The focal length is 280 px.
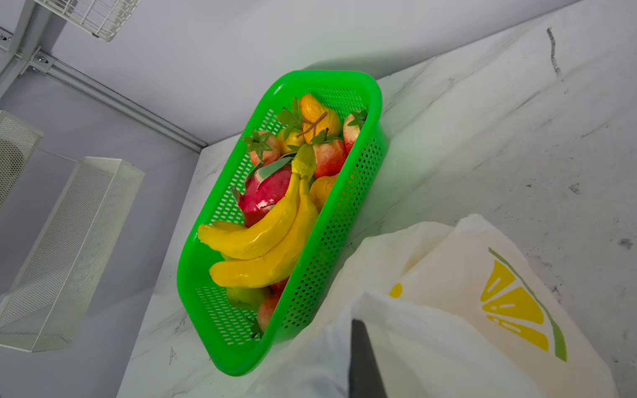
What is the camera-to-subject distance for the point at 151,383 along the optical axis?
1.971ft

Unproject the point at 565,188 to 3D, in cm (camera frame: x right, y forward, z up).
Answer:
(24.0, 25.2, 0.9)

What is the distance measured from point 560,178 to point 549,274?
89mm

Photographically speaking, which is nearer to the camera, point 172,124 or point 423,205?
point 423,205

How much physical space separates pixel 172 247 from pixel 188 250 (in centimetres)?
30.6

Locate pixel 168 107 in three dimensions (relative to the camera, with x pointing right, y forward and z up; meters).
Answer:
(-0.375, 0.732, 0.221)

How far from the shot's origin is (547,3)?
318 mm

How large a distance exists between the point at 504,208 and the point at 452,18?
0.261 metres

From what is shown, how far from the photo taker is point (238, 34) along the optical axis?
0.475 m

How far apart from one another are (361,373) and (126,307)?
0.814 metres

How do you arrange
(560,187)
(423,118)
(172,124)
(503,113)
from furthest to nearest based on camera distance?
1. (172,124)
2. (423,118)
3. (503,113)
4. (560,187)

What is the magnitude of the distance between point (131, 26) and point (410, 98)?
1.658ft

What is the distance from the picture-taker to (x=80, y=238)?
616mm

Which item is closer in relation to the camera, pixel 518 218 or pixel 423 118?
pixel 518 218

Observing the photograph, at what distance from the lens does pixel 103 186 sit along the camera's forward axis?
63.6 cm

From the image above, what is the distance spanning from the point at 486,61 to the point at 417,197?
0.197m

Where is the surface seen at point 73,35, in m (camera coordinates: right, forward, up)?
(-0.471, 0.567, 0.299)

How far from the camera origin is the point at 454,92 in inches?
14.26

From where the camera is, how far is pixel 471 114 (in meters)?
0.336

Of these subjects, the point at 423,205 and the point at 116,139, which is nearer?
the point at 423,205

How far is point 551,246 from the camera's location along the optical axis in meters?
0.248

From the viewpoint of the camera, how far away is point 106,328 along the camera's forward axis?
27.33 inches

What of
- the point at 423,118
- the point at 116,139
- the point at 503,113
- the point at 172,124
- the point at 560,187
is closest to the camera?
the point at 560,187
